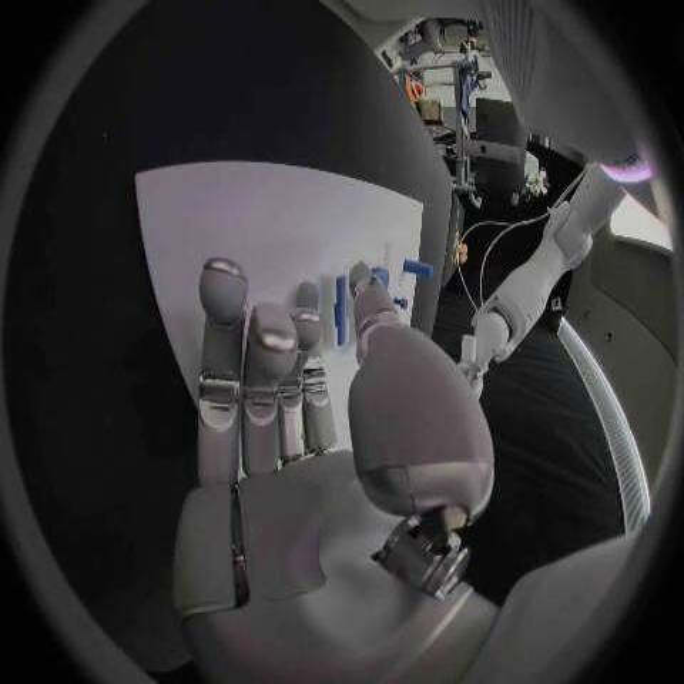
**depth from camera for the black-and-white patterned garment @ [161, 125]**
Not found

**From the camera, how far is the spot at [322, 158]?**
0.121 metres

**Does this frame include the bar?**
Yes

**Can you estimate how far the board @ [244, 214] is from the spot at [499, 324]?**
0.447 metres

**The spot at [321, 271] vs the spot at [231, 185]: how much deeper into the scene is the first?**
0.072 metres

